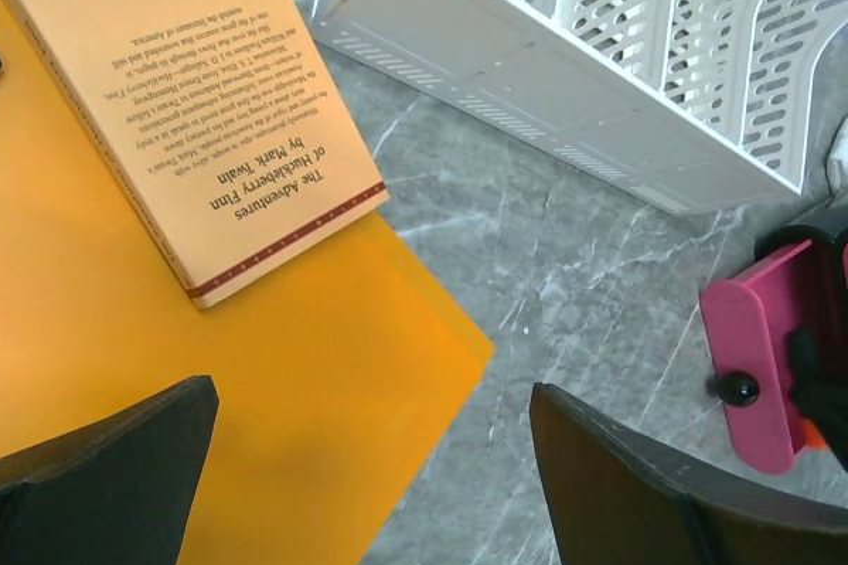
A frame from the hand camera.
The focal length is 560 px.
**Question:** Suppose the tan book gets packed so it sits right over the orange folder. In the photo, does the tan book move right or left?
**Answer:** Right.

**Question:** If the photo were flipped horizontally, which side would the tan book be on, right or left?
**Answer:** Right.

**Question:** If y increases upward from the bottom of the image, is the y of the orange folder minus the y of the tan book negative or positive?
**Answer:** Negative.

